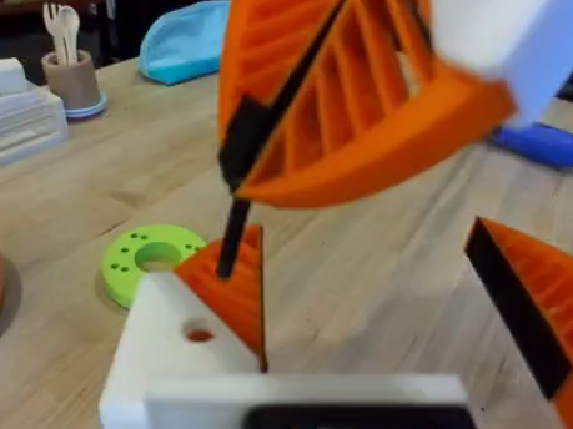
Tell me how far into the scene the spot at pixel (x=529, y=338) sits, measured from the camera. No need to be exact. Reply in plain English.
Looks like 132 millimetres.
Compute the norm of the vector from the spot at pixel (x=496, y=104) to the spot at pixel (x=473, y=321). No need to be exact. Reply in plain English.
About 324 millimetres, straight-line.
What distance separates the spot at pixel (x=90, y=76) from the spot at pixel (x=552, y=67)? No need to be exact. Reply in plain English.
Around 565 millimetres, point to point.
Tell me how far into the scene the spot at pixel (x=496, y=104) sits, measured from the camera. No need to be exact. Reply in plain English.
Looks like 102 millimetres.
Please determine how far apart the spot at pixel (x=71, y=177) and the spot at pixel (x=478, y=180) are. No need to be exact. Reply in plain English.
Roughly 471 millimetres.
Is it the spot at pixel (x=478, y=180) or the spot at pixel (x=71, y=177) that's closer to the camera? Reply in plain English.
Closer: the spot at pixel (x=71, y=177)
How far from the camera would you say the spot at pixel (x=90, y=76) is? No need to be exact. Reply in plain English.
That's 555 millimetres.
How far from the camera would you say the spot at pixel (x=473, y=321) is? No need to be exact. Reply in plain English.
The camera is 386 millimetres from the spot at pixel (x=473, y=321).
